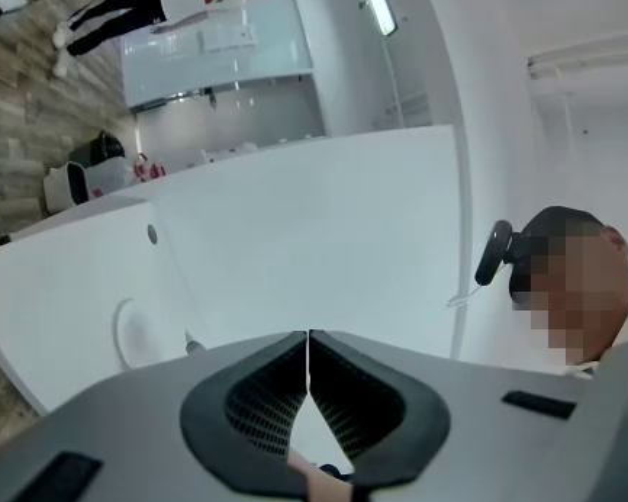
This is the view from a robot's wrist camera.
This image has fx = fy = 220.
From the viewpoint of this photo, the spot at pixel column 225, row 31 is 186.3cm away.
The picture puts the spot at pixel column 327, row 243 at a depth of 87.9cm.
From the viewpoint of this photo, the spot at pixel column 418, row 228 is 102.0cm away.
The distance from the camera to the spot at pixel column 311, row 54 is 219.4cm.
Measured from the camera, the spot at pixel column 273, row 260 is 82.7cm away.
The spot at pixel column 416, row 218 is at a depth of 100.1cm.
Measured point to point, the spot at pixel column 416, row 218 and the spot at pixel column 183, row 264 are 102.9cm apart.
From the lens, the spot at pixel column 183, row 264 is about 72.4cm away.
